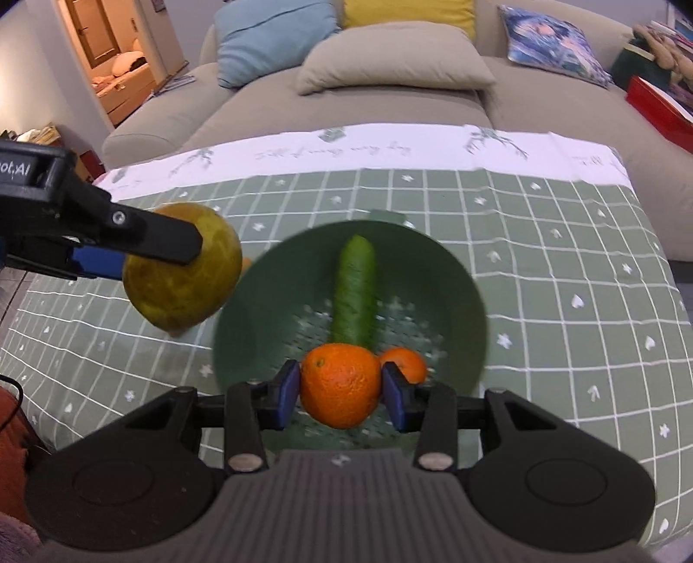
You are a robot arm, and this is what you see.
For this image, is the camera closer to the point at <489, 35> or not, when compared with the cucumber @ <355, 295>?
No

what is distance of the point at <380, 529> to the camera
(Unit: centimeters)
I'd estimate 3.9 cm.

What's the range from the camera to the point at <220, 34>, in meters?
The depth is 0.836 m.

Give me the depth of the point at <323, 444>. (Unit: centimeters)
Approximately 24.4 cm.

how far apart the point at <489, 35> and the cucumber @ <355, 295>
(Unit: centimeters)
Estimated: 111.4 cm.

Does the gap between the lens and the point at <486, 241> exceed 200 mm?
Yes

